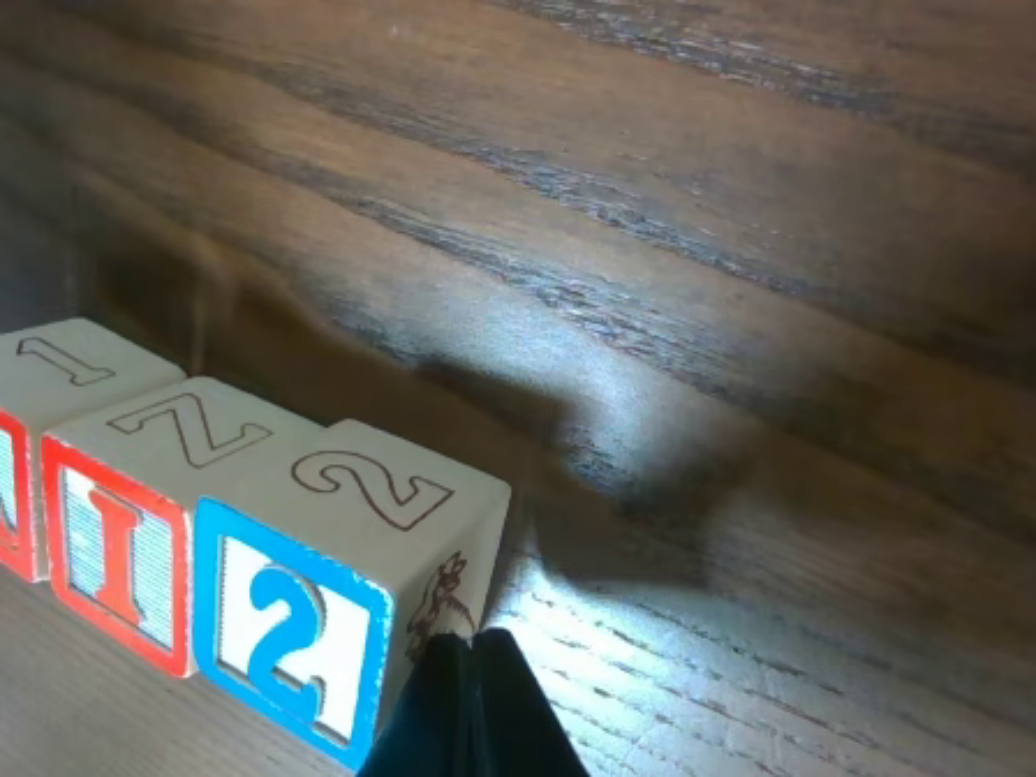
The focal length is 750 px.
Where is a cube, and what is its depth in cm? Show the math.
Pixel: (167, 449)
Opposite edges: (84, 616), (209, 381)
Size in the image = sqrt((209 - 84)^2 + (616 - 381)^2) = 266 px
True size ≈ 3.9 cm
Distance from the camera = focal length * true size / size in the image = 750 * 3.9 / 266 = 11.0 cm
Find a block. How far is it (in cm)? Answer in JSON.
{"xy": [1, 385], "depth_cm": 11.3}
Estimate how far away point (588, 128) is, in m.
0.085
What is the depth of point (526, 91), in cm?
8.7
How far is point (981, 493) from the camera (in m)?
0.077
